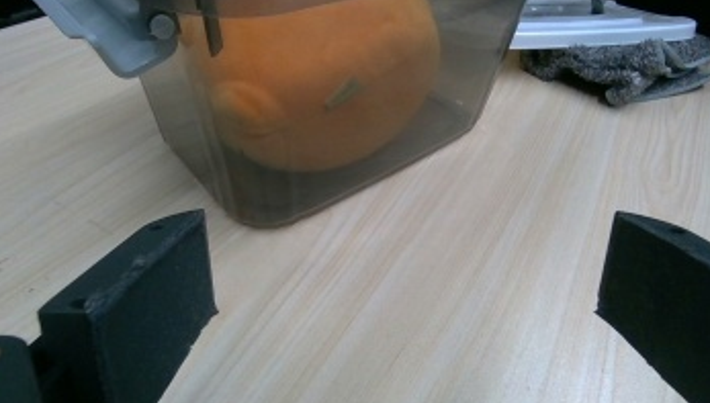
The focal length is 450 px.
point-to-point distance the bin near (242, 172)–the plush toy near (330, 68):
6.3 centimetres
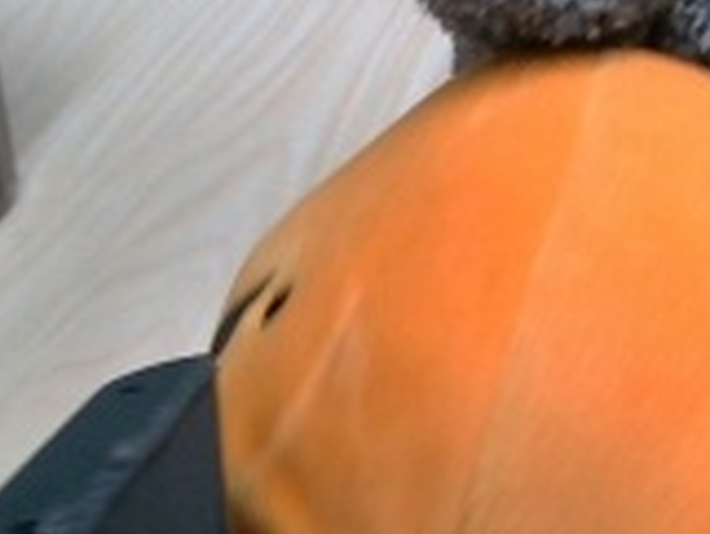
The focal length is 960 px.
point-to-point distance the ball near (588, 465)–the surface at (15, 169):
27.8 centimetres
